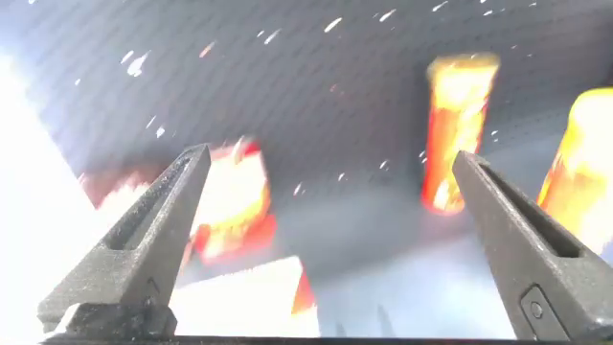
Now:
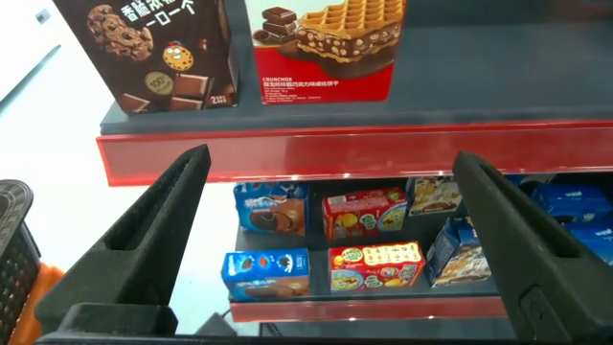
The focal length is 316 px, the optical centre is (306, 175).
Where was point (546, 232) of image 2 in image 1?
on the gripper
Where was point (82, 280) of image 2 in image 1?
on the gripper
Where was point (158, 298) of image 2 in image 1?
on the gripper
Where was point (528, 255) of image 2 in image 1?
on the gripper
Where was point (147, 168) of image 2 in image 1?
out of view
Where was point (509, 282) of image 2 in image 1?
on the gripper
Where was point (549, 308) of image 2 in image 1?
on the gripper
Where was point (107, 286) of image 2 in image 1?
on the gripper
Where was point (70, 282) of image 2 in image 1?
on the gripper
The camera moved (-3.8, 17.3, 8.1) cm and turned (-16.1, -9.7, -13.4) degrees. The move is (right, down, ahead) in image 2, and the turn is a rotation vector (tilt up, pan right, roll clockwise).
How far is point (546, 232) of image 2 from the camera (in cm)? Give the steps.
Same point in image 1: it moves with the camera, so can't triangulate
Depth: about 8.7 cm
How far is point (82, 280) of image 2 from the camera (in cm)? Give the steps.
Same point in image 1: it moves with the camera, so can't triangulate
Depth: about 7.0 cm
